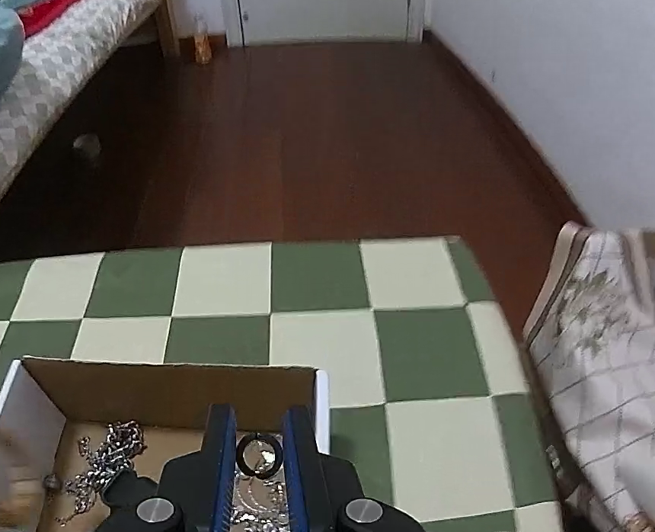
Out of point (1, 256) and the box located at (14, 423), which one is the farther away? point (1, 256)
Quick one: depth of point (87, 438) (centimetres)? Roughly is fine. 26
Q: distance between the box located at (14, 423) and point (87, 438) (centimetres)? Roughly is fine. 6
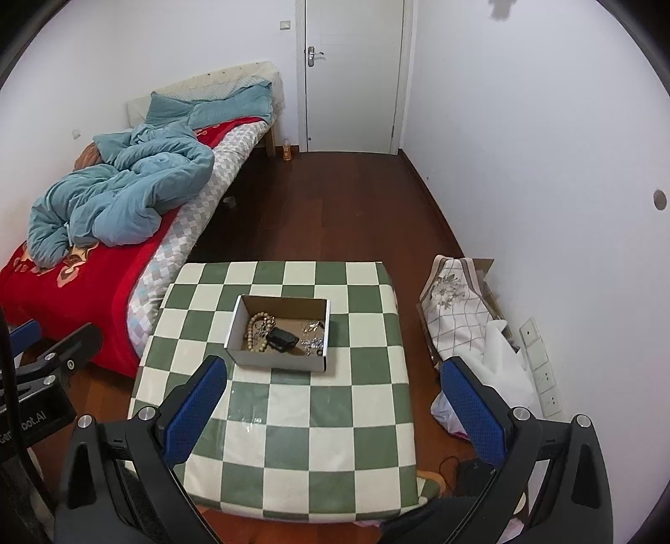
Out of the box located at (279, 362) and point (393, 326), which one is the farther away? point (393, 326)
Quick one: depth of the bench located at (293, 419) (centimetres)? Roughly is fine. 41
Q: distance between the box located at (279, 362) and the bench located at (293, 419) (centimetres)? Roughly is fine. 11
